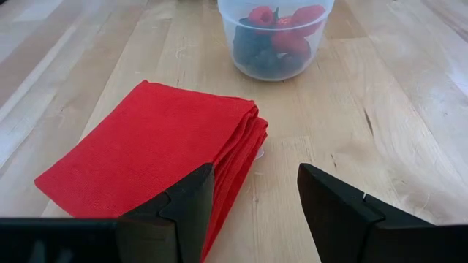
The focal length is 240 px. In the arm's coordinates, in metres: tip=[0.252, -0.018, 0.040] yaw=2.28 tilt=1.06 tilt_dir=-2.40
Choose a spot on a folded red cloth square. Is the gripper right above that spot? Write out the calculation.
Folded red cloth square: at (154, 149)
Where the gripper would land: (256, 217)
Error right in the image ≈ -0.062 m
Error up in the image ≈ 0.031 m
Image right, in the arm's axes = (cos(yaw), sin(yaw)) = (cos(2.28), sin(2.28)) = (-0.651, 0.759)
Image up, in the arm's axes = (-sin(yaw), cos(yaw)) = (-0.759, -0.651)
Move = error right · image right + error up · image up = -0.062 · (-0.651, 0.759) + 0.031 · (-0.759, -0.651) = (0.017, -0.067) m
New position = tip + move = (0.252, -0.018) + (0.017, -0.067) = (0.269, -0.085) m
Distance to move = √(0.017² + (-0.067)²) = 0.069 m
Lined up (within 0.02 m)? 0.069 ≥ 0.02, so no
